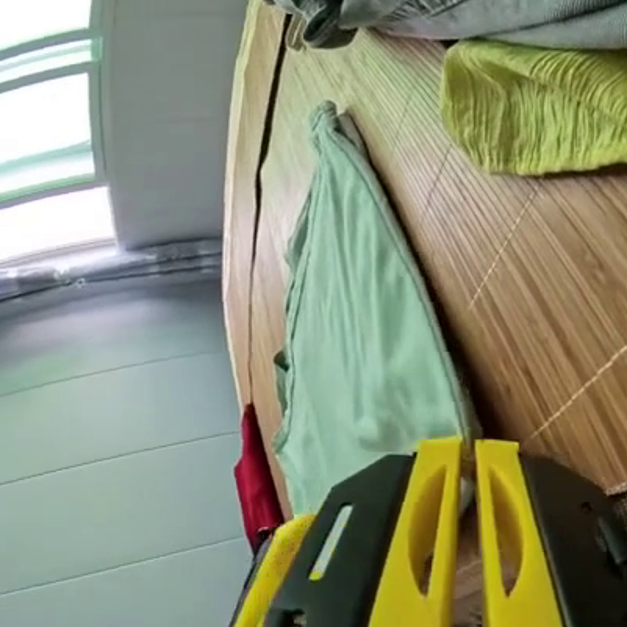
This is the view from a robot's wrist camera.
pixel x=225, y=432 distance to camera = 256.4 cm.
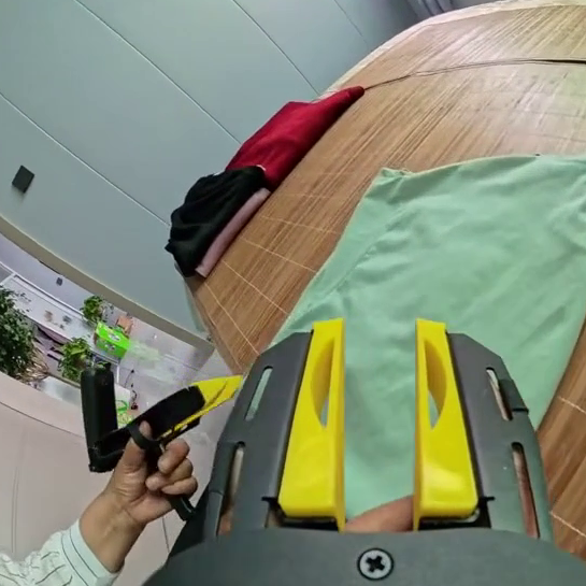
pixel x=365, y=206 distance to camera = 40.4 cm.
